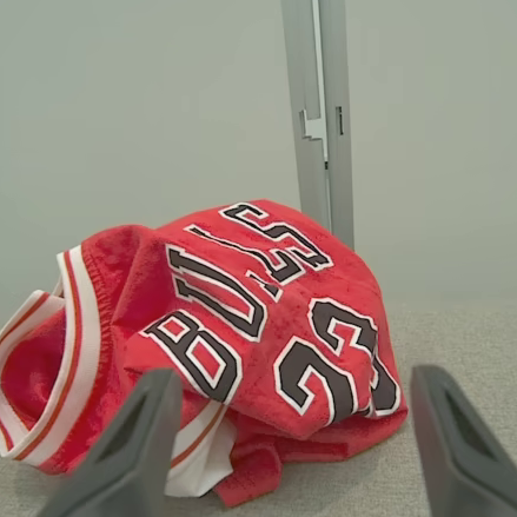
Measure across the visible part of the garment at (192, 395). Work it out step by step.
Physical size ≈ 12.7 cm
Edge pixels: (155, 228), (213, 488)
Apparent size = √((213 - 155)² + (488 - 228)²) = 266 px
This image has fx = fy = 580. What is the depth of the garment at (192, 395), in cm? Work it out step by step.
Distance from the camera = focal length × physical size / apparent size = 580 × 12.7 / 266 = 27.7 cm
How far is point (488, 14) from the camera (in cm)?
66.0
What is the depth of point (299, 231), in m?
0.344
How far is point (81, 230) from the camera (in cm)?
88.4
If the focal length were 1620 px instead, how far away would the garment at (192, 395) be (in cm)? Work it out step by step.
Distance from the camera = focal length × physical size / apparent size = 1620 × 12.7 / 266 = 77.3 cm
